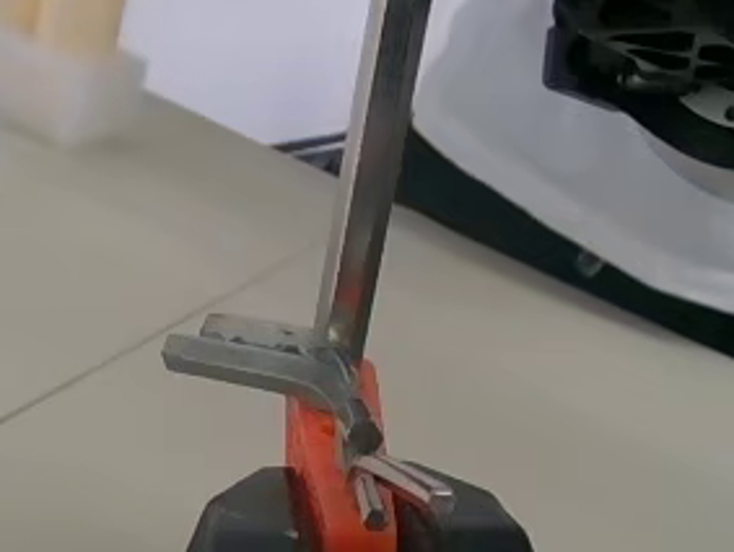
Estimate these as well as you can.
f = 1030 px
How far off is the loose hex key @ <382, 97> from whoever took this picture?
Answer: Roughly 9.1 centimeters
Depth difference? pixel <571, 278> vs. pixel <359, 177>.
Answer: Roughly 68.9 centimeters
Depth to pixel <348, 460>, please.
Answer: Roughly 8.7 centimeters
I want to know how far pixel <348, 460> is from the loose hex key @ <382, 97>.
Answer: Roughly 3.1 centimeters
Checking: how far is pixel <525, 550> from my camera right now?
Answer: Roughly 7.7 centimeters
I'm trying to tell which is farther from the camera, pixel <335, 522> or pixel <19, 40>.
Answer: Pixel <19, 40>
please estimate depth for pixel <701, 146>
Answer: Roughly 16.4 centimeters
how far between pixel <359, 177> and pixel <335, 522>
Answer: Roughly 3.2 centimeters
